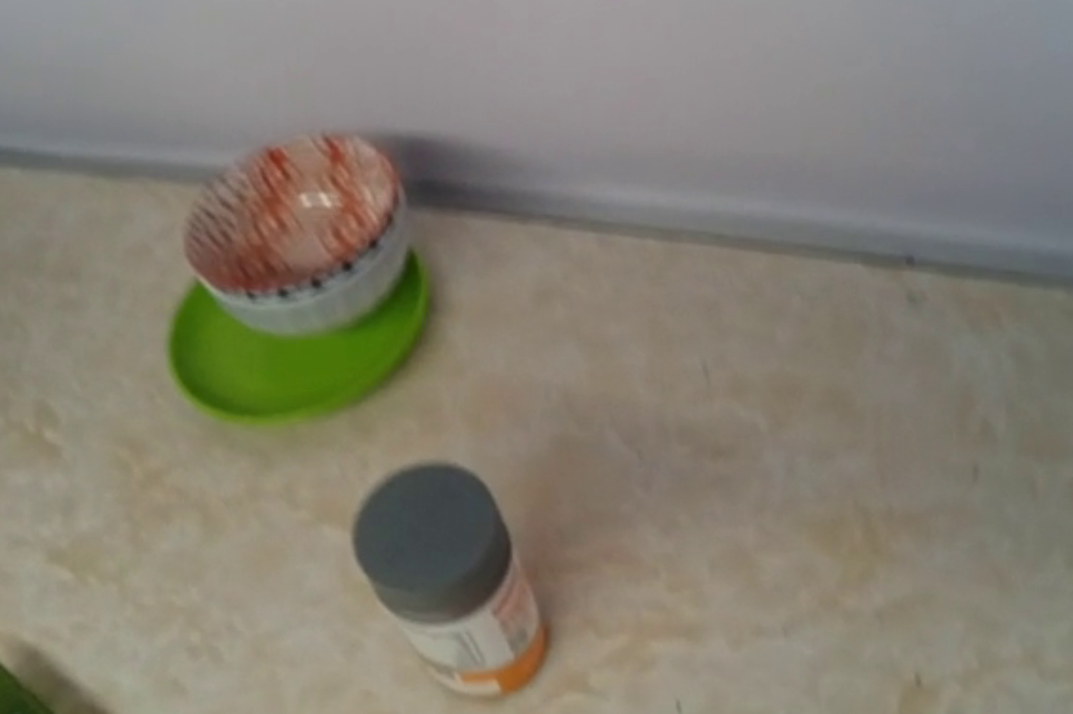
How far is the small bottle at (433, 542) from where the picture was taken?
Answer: 32.0 centimetres
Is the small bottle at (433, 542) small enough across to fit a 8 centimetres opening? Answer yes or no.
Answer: yes
